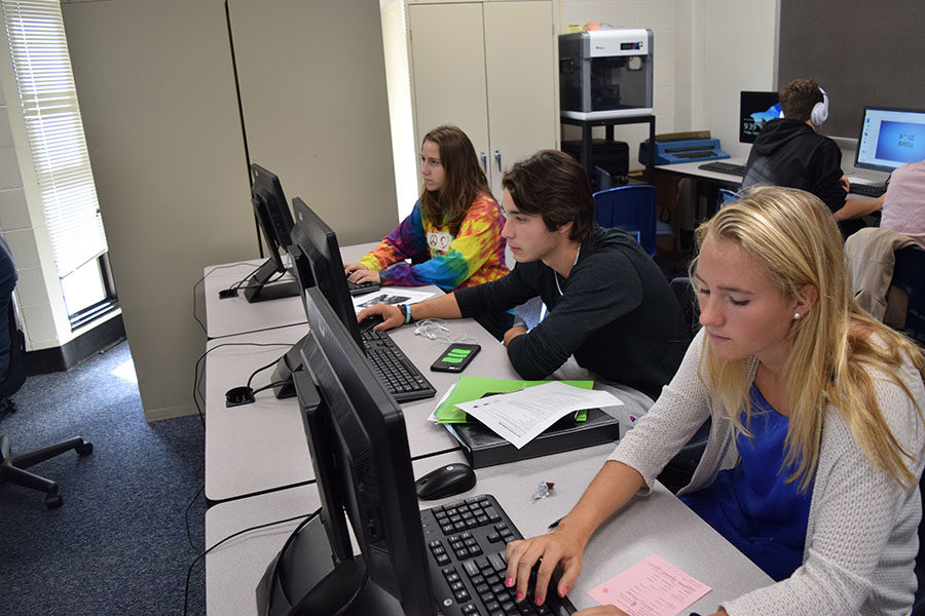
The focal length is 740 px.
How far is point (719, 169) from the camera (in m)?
4.619
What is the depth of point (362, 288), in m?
2.693
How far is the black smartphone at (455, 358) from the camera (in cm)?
195.2
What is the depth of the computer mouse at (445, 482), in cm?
129.9
